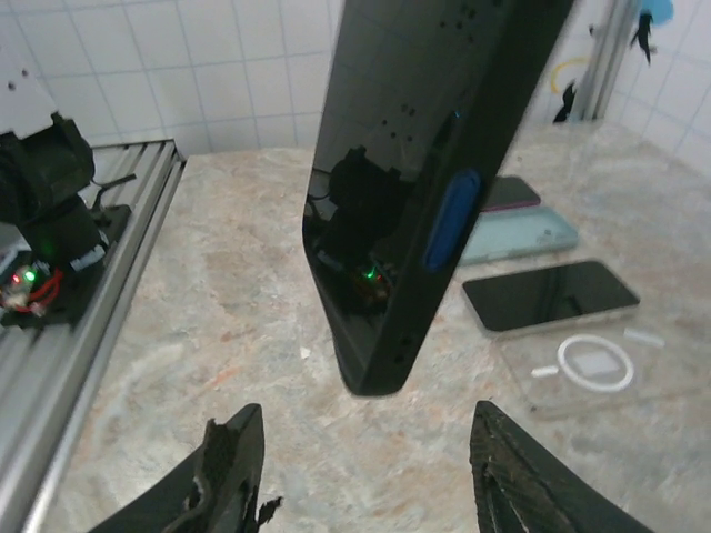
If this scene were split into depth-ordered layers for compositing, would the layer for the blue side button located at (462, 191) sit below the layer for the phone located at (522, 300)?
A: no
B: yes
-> A
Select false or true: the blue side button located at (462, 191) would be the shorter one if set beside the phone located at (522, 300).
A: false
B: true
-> B
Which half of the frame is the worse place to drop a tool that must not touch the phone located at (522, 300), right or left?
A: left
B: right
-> B
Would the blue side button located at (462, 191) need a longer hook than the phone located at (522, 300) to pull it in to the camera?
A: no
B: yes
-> A
